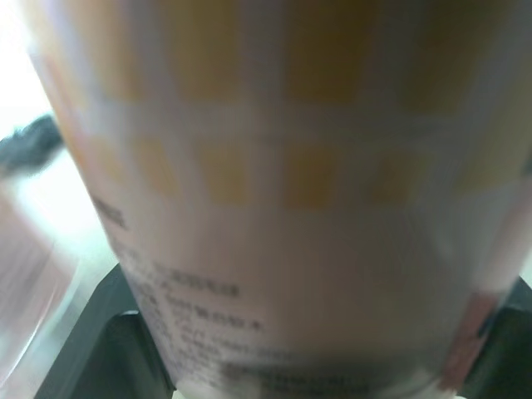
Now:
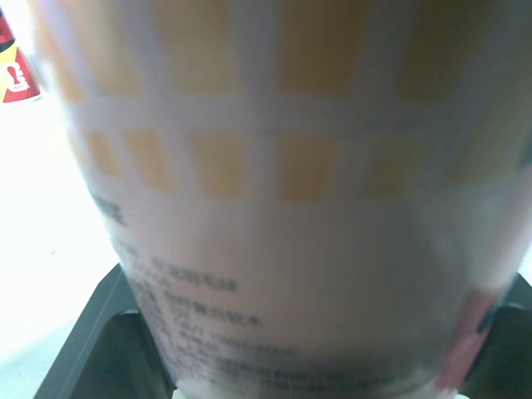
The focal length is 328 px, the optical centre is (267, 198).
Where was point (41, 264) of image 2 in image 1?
hidden
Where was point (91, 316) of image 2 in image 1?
on the gripper
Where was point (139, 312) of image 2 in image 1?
on the gripper
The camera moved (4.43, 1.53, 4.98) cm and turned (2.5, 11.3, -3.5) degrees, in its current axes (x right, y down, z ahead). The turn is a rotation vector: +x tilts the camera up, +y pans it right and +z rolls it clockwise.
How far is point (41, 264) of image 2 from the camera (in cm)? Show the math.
Match in image 1: hidden, so can't triangulate
Depth ≈ 15.5 cm
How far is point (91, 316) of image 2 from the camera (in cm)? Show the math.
Match in image 1: it moves with the camera, so can't triangulate
Depth ≈ 6.0 cm
